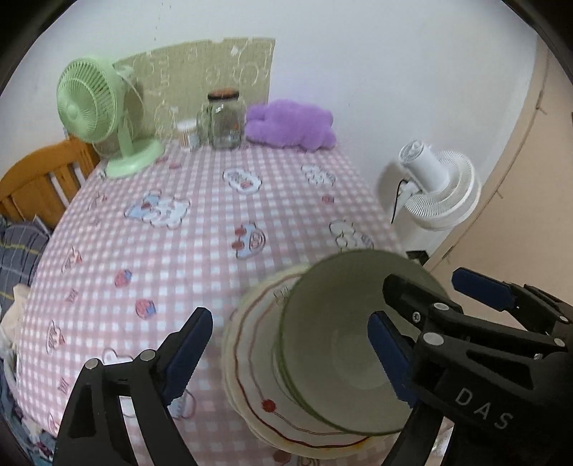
whats closer to the camera the spot at x=331, y=329 or the spot at x=148, y=230
The spot at x=331, y=329.
What's the z-distance of the spot at x=392, y=106 from the camera? Round it.
20 in.
Find the distance between the spot at x=266, y=150 and the camera. Round it.
19 in.
Which is closest to the camera between the spot at x=214, y=109 and the spot at x=167, y=333?
The spot at x=167, y=333.
the depth at the spot at x=229, y=80? Round it.
16 in.
Give me the direct distance from the spot at x=148, y=230 to the spot at x=229, y=80. Round it.
16 in.
Say how far the spot at x=266, y=150 is from the spot at x=167, y=333. Round it.
17 in.
What's the 3D distance the spot at x=214, y=109 to the spot at x=331, y=329? Round it.
19 in.
